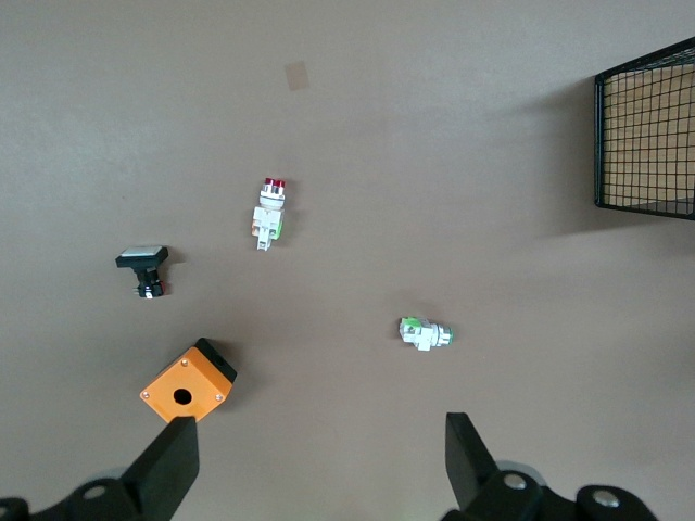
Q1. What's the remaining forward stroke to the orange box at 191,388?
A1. The axial distance from the jaws to the orange box at 191,388 is 0.316 m.

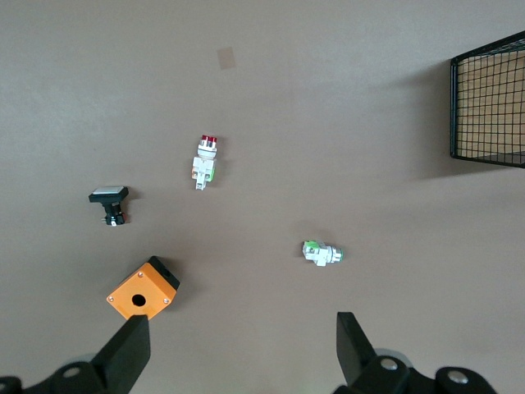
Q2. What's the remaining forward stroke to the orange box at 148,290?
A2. The axial distance from the jaws to the orange box at 148,290 is 0.316 m.

